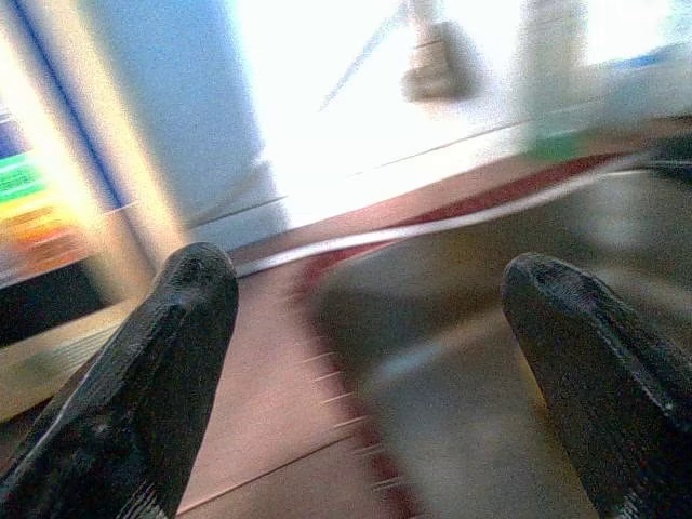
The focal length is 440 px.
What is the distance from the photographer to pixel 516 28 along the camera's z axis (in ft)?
1.501

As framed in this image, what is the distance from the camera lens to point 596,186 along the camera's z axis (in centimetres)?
44.9

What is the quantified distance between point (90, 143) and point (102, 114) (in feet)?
0.052

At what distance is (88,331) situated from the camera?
0.253 m

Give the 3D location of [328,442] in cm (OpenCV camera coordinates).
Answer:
(-1.1, 9.3, 22.0)

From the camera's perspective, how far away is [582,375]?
0.241 ft

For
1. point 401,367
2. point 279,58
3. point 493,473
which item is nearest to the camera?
point 493,473

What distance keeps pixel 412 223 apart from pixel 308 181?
0.115 metres

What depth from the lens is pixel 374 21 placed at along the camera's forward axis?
40.6cm

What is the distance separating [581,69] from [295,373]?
46.2 centimetres

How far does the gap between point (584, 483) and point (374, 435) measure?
0.157 metres

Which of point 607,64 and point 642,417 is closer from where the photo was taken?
point 642,417

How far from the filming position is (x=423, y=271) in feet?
1.386

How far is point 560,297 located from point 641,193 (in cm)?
46.8

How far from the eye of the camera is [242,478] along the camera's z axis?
21.1 centimetres

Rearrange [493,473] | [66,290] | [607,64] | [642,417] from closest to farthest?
[642,417]
[66,290]
[493,473]
[607,64]

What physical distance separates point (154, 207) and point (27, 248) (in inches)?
2.54

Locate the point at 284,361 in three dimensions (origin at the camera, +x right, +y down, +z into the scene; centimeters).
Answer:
(-4.1, 6.6, 27.7)

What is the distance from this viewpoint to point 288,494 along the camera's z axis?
0.656ft

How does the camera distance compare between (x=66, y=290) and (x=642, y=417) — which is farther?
(x=66, y=290)

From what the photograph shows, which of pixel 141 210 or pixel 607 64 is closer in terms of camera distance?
pixel 141 210

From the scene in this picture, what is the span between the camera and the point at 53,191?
8.58 inches

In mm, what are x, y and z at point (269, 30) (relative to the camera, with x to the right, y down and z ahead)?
(-70, -201, 382)
